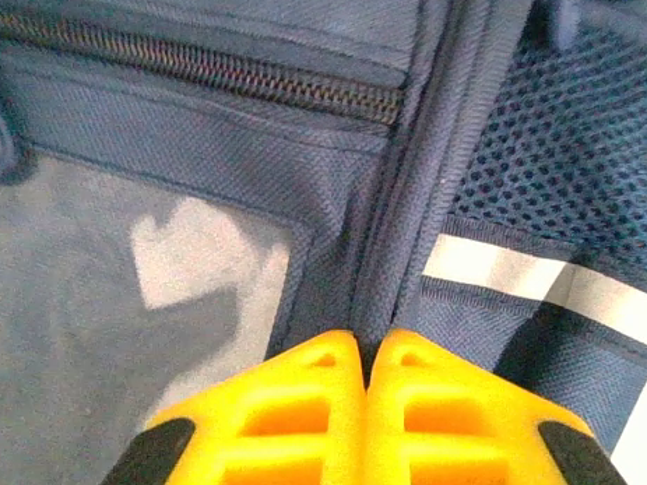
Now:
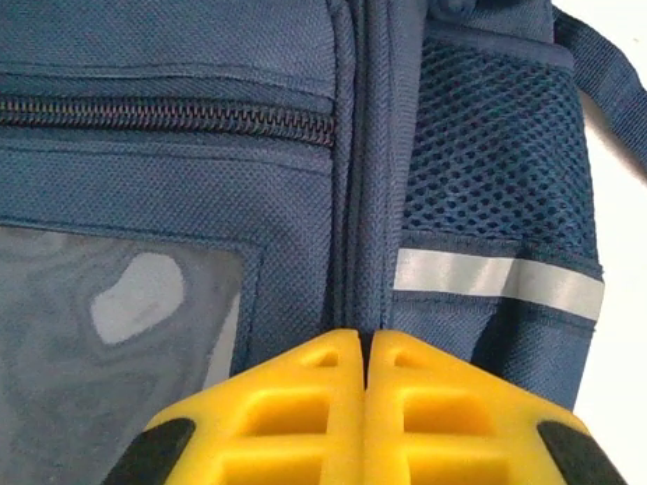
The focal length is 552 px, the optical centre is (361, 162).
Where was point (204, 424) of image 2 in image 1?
on the gripper
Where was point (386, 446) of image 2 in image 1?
on the gripper
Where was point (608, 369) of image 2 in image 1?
out of view
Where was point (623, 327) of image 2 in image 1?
out of view
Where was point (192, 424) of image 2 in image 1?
on the gripper
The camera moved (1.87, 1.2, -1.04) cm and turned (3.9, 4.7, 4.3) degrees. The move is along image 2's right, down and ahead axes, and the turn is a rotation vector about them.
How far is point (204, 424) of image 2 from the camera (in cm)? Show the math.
Match in image 1: it moves with the camera, so can't triangulate
Depth ≈ 6.4 cm
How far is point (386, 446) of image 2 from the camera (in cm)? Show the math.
Match in image 1: it moves with the camera, so can't triangulate
Depth ≈ 6.0 cm
